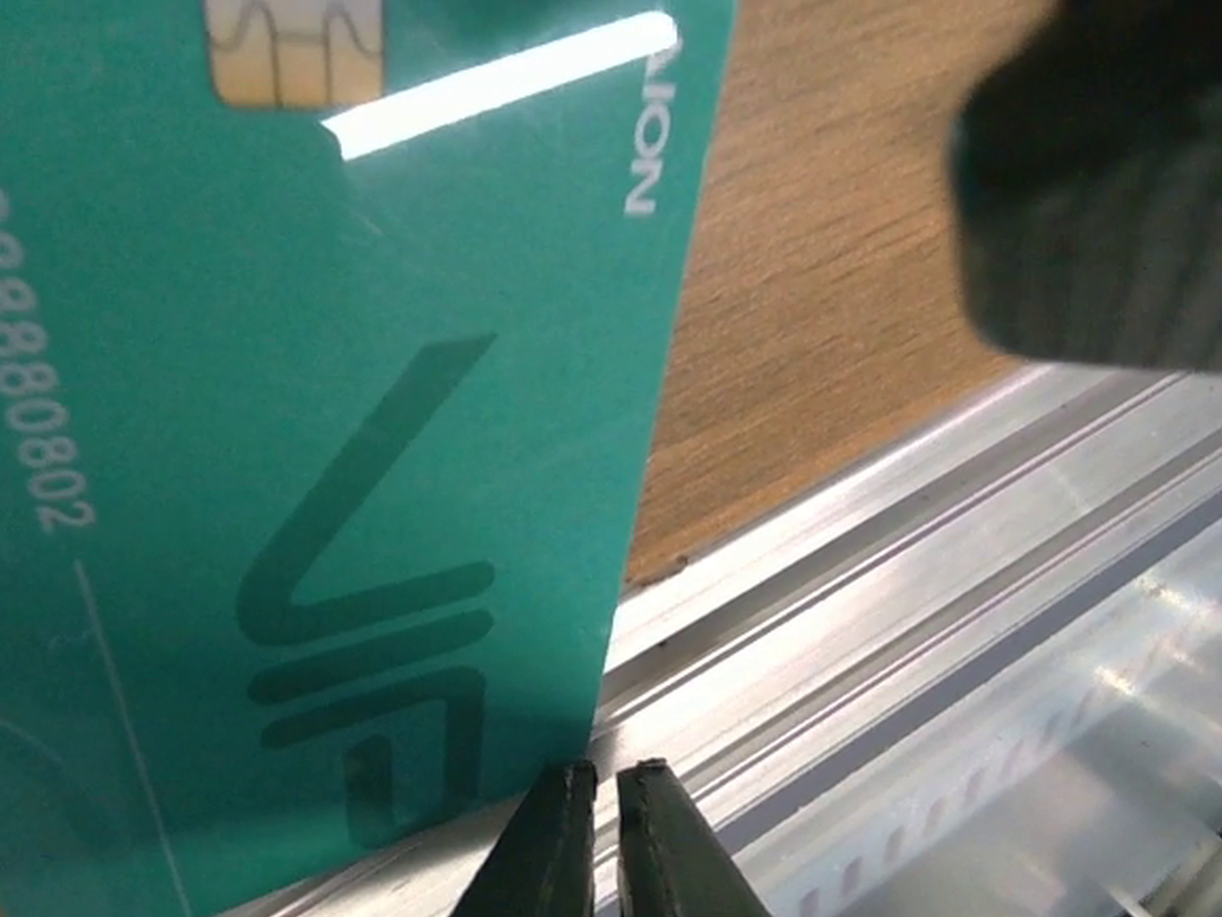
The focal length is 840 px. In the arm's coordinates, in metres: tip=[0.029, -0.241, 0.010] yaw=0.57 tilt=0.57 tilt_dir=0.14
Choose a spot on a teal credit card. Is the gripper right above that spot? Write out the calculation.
Teal credit card: pixel (300, 283)
Spot straight below the gripper: (581, 781)
Offset right in the picture: about -0.019 m
Offset up in the picture: about 0.067 m
Picture right, in the arm's axes = (cos(yaw), sin(yaw)) = (cos(0.57), sin(0.57)) = (0.842, 0.540)
Picture up, in the arm's axes = (-sin(yaw), cos(yaw)) = (-0.540, 0.842)
Move = offset right * picture right + offset up * picture up = -0.019 * (0.842, 0.540) + 0.067 * (-0.540, 0.842) = (-0.052, 0.046) m
Goal = tip + move = (0.029, -0.241) + (-0.052, 0.046) = (-0.023, -0.195) m
Length of the move = sqrt((-0.052)^2 + 0.046^2) = 0.069 m
Lined up (within 0.02 m)? 0.069 >= 0.02, so no
